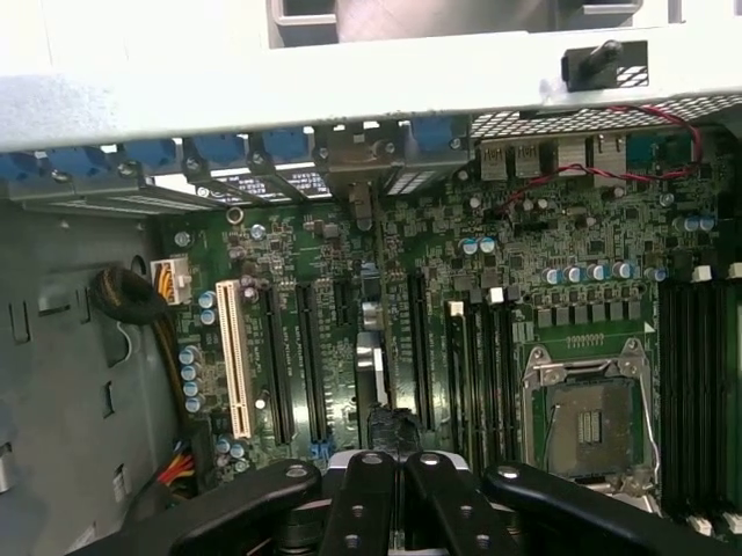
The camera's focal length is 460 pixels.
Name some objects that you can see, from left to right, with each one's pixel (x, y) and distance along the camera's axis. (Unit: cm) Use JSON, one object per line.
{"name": "cylindrical capacitor", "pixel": [189, 355], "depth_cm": 24.9}
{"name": "cylindrical capacitor", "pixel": [189, 372], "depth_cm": 24.9}
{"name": "cylindrical capacitor", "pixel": [191, 388], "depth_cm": 25.0}
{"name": "cylindrical capacitor", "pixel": [195, 404], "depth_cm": 25.1}
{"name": "cylindrical capacitor", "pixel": [206, 300], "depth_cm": 24.6}
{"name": "white PCI slot", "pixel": [231, 316], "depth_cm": 24.1}
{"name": "cylindrical capacitor", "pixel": [238, 450], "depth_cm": 25.5}
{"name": "black memory slot", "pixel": [281, 400], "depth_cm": 25.7}
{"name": "black memory slot", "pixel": [306, 300], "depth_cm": 25.2}
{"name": "black memory slot", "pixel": [416, 286], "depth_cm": 25.0}
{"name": "cylindrical capacitor", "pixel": [470, 246], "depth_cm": 24.7}
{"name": "cylindrical capacitor", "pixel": [487, 244], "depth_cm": 24.7}
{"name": "red wire", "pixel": [543, 180], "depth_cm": 21.6}
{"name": "cylindrical capacitor", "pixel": [552, 276], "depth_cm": 25.1}
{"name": "cylindrical capacitor", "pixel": [573, 275], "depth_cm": 25.2}
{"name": "cylindrical capacitor", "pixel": [596, 272], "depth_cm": 25.0}
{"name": "cylindrical capacitor", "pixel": [622, 270], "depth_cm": 25.0}
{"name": "cylindrical capacitor", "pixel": [657, 275], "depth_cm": 25.1}
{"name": "cylindrical capacitor", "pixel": [690, 224], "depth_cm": 25.0}
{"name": "cylindrical capacitor", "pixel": [706, 222], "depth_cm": 25.0}

